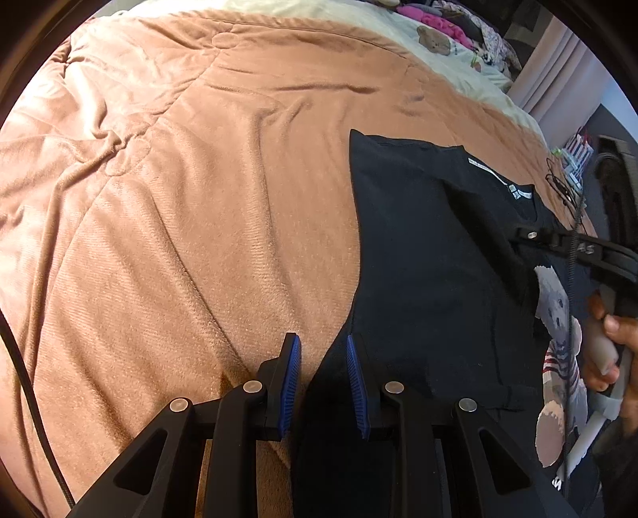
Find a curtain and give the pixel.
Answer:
(558, 80)

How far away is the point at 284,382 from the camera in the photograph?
80mm

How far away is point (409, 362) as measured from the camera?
0.124 meters

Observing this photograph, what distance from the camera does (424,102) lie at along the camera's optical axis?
12.46 inches

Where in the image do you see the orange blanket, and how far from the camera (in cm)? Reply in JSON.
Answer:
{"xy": [179, 199], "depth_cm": 13.8}

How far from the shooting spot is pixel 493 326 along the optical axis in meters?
0.145

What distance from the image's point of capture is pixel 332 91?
258mm

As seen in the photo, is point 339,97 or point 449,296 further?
point 339,97

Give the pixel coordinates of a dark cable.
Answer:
(562, 187)

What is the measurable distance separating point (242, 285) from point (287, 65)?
362mm

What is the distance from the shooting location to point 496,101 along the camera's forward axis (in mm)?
445

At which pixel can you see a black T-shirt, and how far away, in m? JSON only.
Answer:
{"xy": [419, 255], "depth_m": 0.156}

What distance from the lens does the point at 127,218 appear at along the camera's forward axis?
12.2cm

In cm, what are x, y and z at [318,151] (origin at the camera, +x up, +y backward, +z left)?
(10.3, -18.8, 0.2)

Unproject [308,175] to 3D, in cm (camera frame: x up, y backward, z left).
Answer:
(7.3, -17.2, 0.9)

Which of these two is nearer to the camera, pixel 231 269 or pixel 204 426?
pixel 204 426

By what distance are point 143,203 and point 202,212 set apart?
4.9cm

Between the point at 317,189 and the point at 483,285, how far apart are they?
14.5 centimetres

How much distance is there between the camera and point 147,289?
0.107 m

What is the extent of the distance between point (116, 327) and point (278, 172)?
5.77 inches

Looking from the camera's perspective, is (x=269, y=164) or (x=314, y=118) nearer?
(x=269, y=164)

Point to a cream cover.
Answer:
[325,9]
